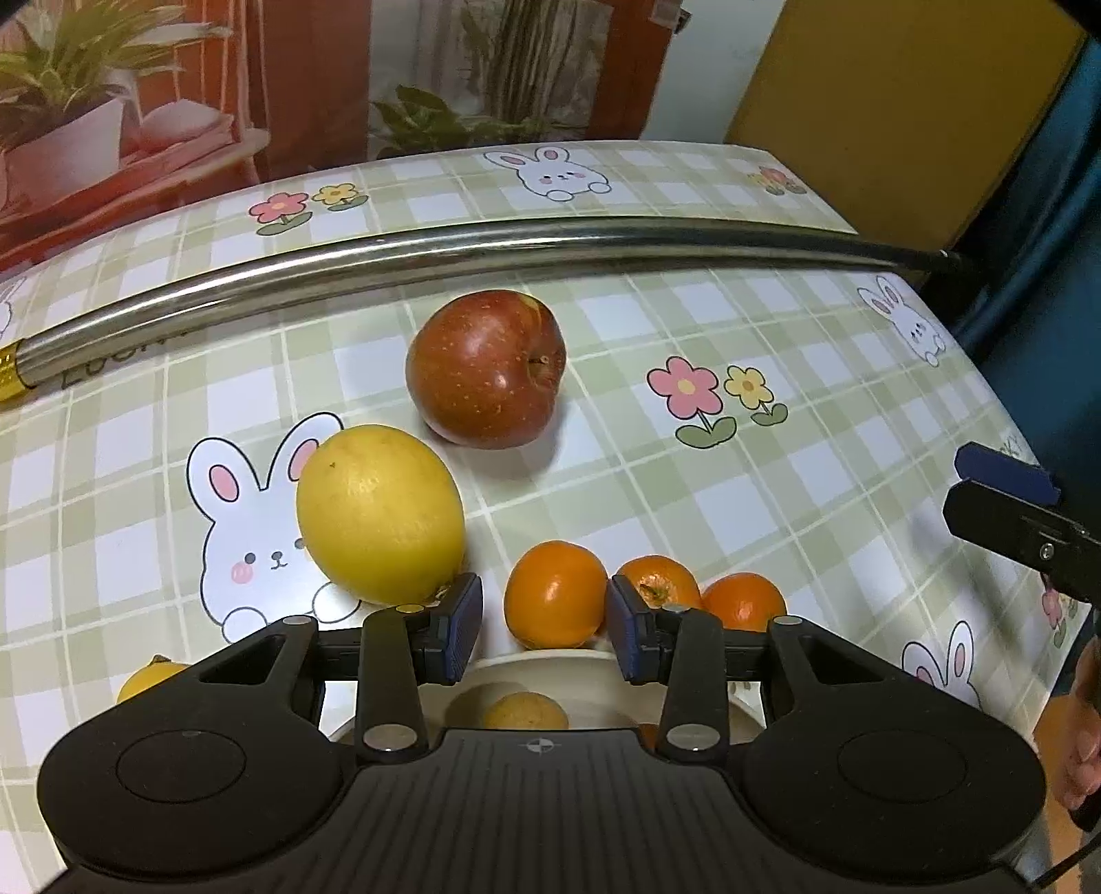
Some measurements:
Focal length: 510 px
The real-world width of the red apple is close to 5.7 cm.
When the red apple and the large yellow fruit at [380, 507] are compared by distance to the camera, the closer is the large yellow fruit.
